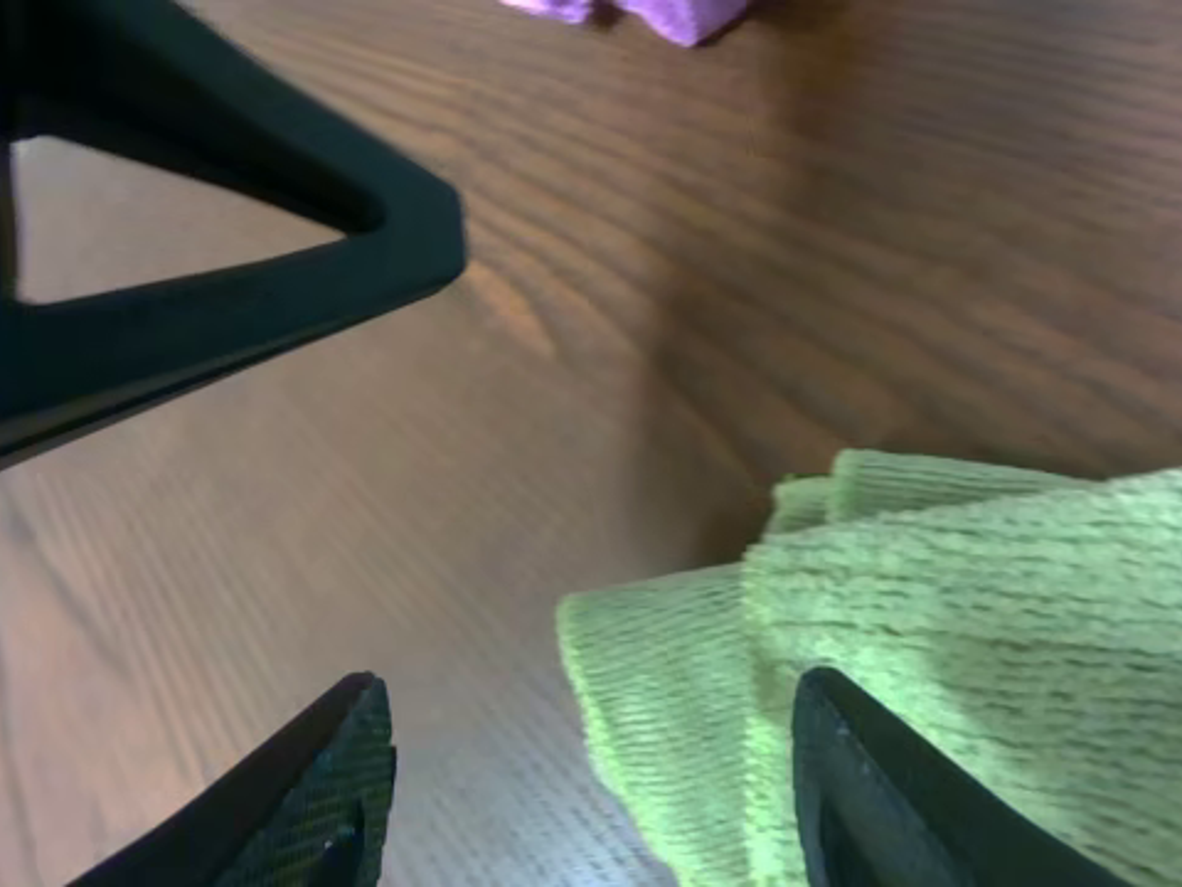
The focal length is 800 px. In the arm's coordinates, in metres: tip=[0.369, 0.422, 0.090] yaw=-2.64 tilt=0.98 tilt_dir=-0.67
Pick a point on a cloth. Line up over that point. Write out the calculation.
Cloth: pixel (1111, 631)
Spot straight below the gripper: (762, 765)
Offset right in the picture ~ 0.061 m
Offset up in the picture ~ 0.020 m
Picture right, in the arm's axes = (cos(yaw), sin(yaw)) = (cos(-2.64), sin(-2.64)) = (-0.877, -0.481)
Picture up, in the arm's axes = (-sin(yaw), cos(yaw)) = (0.481, -0.877)
Move = offset right * picture right + offset up * picture up = 0.061 * (-0.877, -0.481) + 0.020 * (0.481, -0.877) = (-0.044, -0.047) m
Goal = tip + move = (0.369, 0.422) + (-0.044, -0.047) = (0.325, 0.375) m
Length of the move = sqrt((-0.044)**2 + (-0.047)**2) = 0.064 m
Lined up before the move (within 0.02 m)? 0.064 >= 0.02, so no
